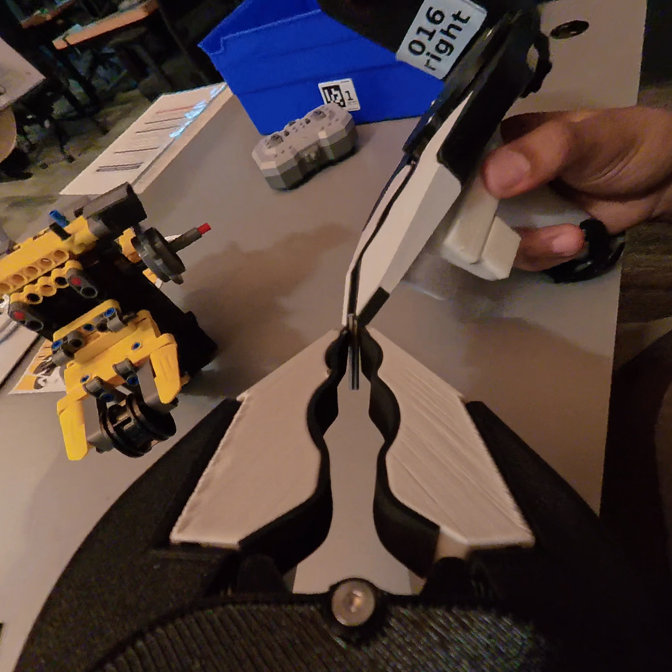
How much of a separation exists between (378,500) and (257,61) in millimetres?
473

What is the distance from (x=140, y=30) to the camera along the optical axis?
1815 mm

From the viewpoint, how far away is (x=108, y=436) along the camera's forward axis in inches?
7.17

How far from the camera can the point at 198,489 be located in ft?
0.236

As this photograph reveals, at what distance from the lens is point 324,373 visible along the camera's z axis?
10.6 centimetres

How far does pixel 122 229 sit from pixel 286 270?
0.416 ft

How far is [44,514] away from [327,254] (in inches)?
11.14

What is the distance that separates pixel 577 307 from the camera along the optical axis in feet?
0.688

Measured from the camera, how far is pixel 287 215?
1.239 ft

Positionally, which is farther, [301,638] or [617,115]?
[617,115]

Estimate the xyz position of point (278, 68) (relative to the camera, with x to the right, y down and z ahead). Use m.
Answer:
(-0.057, -0.272, 0.415)

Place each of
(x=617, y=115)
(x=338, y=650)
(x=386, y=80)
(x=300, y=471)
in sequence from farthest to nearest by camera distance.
(x=386, y=80) → (x=617, y=115) → (x=300, y=471) → (x=338, y=650)

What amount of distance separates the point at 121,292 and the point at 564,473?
0.261 metres

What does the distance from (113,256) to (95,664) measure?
0.226 meters

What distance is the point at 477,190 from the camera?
0.161 meters

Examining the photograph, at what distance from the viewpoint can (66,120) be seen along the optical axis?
4073 mm

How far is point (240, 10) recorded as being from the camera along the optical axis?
0.468 meters

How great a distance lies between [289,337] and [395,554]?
218mm

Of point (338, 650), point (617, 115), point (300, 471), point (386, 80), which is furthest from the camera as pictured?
point (386, 80)

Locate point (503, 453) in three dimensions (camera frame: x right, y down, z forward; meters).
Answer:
(0.037, 0.026, 0.076)

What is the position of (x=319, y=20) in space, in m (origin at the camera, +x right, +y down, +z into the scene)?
(-0.013, -0.275, 0.356)

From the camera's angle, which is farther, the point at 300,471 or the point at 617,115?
the point at 617,115
